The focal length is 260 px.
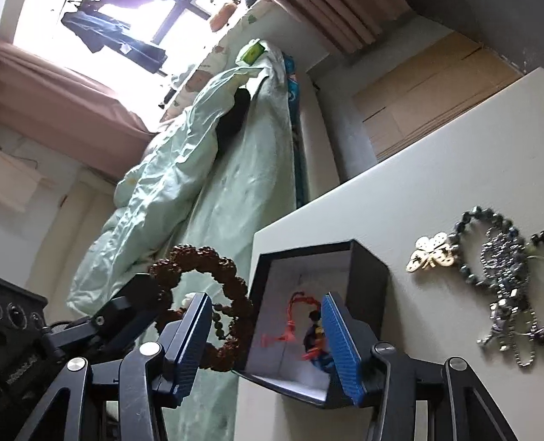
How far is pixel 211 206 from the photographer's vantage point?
0.564 meters

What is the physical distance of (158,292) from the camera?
0.123m

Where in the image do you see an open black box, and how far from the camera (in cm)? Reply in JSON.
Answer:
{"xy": [363, 275], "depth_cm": 16.6}

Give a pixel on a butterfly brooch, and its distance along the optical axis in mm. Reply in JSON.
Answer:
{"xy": [433, 256], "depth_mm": 164}

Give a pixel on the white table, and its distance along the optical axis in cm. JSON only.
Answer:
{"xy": [452, 161], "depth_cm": 18.3}

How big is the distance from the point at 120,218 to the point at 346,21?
63.51 inches

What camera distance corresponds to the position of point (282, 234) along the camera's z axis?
32.4 cm

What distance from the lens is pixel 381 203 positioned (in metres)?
0.230

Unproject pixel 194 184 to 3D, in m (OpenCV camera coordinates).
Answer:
(-0.200, -0.095, 0.657)

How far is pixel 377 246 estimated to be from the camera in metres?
0.214

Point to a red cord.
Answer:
[295, 314]

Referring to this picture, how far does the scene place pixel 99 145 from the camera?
168.9 centimetres

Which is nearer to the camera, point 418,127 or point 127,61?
point 418,127

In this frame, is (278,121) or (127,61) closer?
(278,121)

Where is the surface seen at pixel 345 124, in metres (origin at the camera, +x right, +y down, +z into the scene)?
(0.327, -0.429, 1.074)

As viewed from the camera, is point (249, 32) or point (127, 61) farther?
point (127, 61)

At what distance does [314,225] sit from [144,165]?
126.9 centimetres

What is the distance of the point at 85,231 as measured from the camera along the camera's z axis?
1.845 metres

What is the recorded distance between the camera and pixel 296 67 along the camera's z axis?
121.7 centimetres

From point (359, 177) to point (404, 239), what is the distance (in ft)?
0.311

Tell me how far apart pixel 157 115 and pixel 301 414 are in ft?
7.490
